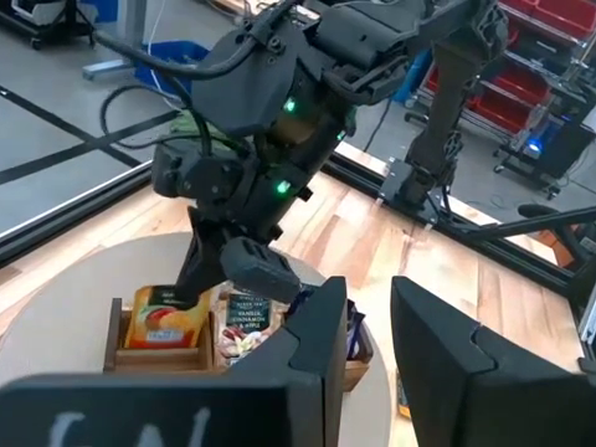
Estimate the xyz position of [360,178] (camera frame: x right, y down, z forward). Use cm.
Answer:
(12.8, -9.1, 80.3)

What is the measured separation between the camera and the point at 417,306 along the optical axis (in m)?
0.083

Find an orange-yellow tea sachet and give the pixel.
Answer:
(163, 319)

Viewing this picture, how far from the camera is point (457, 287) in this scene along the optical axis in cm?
64.7

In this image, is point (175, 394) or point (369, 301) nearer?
point (175, 394)

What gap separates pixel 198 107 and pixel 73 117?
7.527 feet

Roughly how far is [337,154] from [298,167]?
0.557 meters

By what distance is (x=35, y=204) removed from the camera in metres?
1.664

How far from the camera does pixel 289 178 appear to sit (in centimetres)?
30.9

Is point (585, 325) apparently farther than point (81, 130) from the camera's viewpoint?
No

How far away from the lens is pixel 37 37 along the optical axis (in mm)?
2596

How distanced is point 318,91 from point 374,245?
16.73 inches

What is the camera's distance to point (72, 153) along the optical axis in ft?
6.474

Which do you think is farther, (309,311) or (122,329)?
(122,329)

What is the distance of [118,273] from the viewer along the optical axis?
18.21 inches

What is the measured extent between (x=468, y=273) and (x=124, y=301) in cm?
54.3

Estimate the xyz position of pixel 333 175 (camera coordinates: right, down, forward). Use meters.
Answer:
(0.072, -0.095, 0.800)

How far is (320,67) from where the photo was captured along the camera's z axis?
0.270 m
